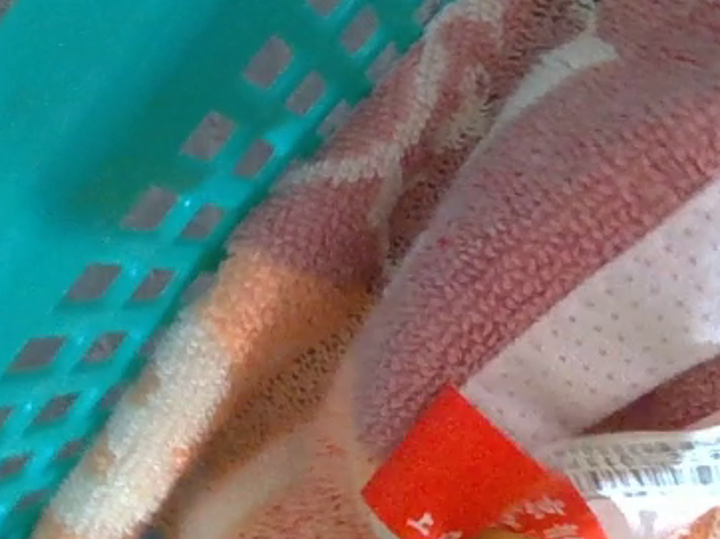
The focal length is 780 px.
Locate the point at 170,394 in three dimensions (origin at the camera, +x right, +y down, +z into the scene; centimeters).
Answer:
(-2.7, 1.8, 11.3)

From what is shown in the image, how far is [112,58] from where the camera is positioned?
7.1cm

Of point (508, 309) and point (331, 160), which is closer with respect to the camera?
point (508, 309)

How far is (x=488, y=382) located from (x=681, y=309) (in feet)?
0.072

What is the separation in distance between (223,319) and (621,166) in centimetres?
5.8

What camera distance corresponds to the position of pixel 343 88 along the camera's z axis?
0.349 ft

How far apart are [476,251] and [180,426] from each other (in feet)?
0.176

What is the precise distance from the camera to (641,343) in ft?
0.267

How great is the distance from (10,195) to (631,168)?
60 millimetres

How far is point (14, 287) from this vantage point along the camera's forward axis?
8.0 cm

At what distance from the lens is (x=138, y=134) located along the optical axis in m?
0.079

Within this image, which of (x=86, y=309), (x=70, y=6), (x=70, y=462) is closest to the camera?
(x=70, y=6)

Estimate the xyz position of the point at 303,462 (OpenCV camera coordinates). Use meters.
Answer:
(-0.008, 0.027, 0.109)

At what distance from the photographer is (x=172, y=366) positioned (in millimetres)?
113

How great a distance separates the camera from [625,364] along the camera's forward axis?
0.082 m

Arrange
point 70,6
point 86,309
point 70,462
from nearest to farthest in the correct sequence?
point 70,6, point 86,309, point 70,462

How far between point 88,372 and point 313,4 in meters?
0.056

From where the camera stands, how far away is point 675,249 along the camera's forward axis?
0.256ft

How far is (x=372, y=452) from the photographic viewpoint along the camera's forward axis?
0.297ft

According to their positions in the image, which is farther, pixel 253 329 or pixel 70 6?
pixel 253 329

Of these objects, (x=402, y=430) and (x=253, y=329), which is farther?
(x=253, y=329)

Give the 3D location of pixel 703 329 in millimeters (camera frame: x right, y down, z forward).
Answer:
(36, 6, 80)
